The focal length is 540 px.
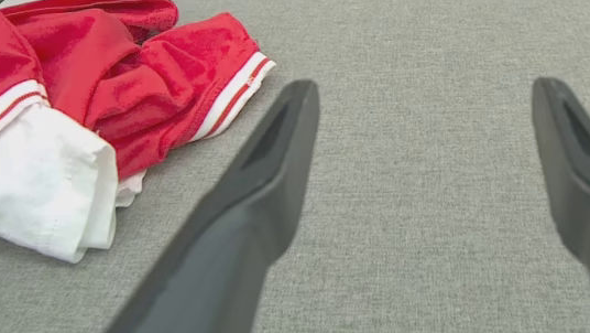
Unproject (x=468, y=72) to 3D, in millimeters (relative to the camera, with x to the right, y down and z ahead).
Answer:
(107, -57, 321)

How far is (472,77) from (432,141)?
60mm

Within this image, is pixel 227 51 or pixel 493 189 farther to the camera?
pixel 227 51

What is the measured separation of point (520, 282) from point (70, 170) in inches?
8.06

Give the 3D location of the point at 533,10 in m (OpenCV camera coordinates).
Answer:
(0.173, -0.112, 0.362)

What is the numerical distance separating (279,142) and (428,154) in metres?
0.20

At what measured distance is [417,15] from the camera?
378 mm

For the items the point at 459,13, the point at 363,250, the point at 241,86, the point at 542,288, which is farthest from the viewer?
the point at 459,13

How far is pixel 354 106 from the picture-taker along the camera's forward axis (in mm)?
319

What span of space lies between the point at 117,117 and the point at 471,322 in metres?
0.20

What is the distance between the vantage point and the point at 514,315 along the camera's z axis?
0.22 meters

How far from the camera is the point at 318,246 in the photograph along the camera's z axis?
26.3 cm

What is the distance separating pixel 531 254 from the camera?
0.773 feet

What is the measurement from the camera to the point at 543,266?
23.1 cm

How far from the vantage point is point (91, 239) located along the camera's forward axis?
0.28 metres

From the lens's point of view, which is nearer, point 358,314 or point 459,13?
point 358,314

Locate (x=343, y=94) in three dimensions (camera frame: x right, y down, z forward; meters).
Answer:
(0.029, -0.044, 0.328)

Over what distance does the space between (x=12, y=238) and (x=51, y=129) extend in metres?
0.05

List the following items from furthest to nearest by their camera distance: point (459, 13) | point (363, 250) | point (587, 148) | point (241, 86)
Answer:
1. point (459, 13)
2. point (241, 86)
3. point (363, 250)
4. point (587, 148)

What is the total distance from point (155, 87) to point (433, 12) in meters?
0.20

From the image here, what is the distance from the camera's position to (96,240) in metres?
0.28

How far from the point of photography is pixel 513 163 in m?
0.27
